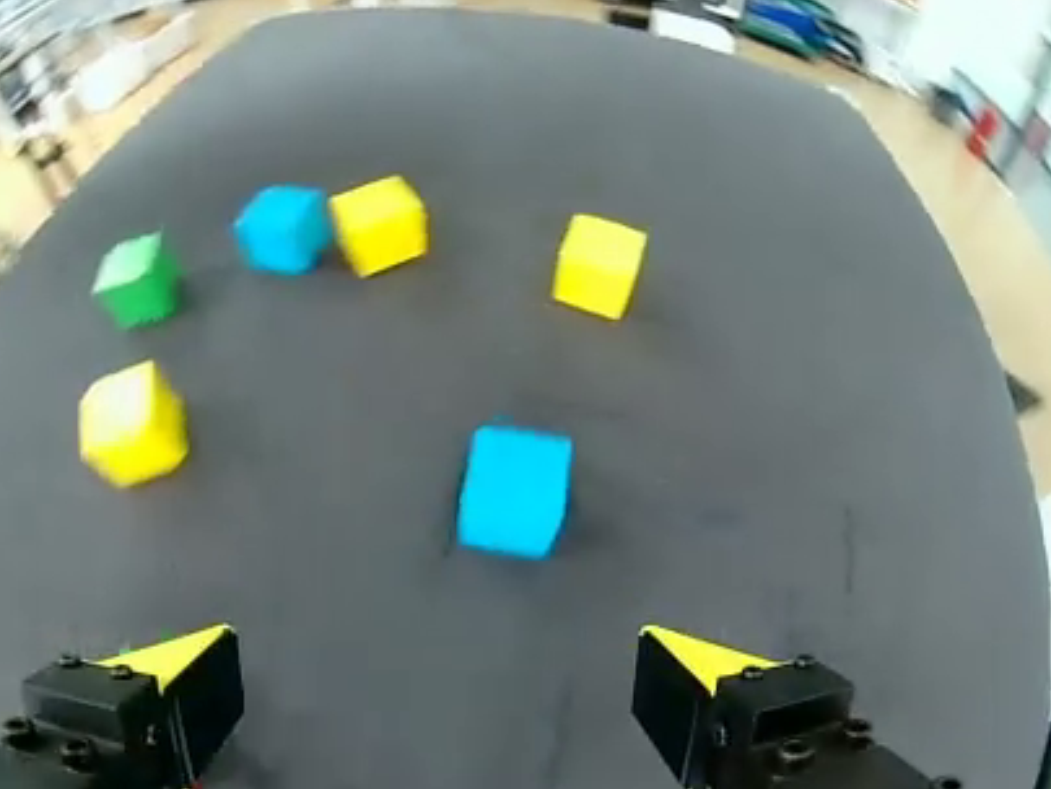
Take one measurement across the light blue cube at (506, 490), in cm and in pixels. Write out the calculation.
Actual span ≈ 3.1 cm
Edge pixels: (463, 484), (566, 499)
Span in the image = sqrt((566 - 463)^2 + (499 - 484)^2) = 104 px
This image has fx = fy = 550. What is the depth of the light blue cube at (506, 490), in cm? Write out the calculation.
Distance from the camera = focal length * actual span / span in the image = 550 * 3.1 / 104 = 16.4 cm
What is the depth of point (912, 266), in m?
0.27
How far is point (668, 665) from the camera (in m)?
0.09
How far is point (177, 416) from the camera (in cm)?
20.2
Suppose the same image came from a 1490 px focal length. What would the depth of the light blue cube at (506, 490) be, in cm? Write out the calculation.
Distance from the camera = focal length * actual span / span in the image = 1490 * 3.1 / 104 = 44.4 cm
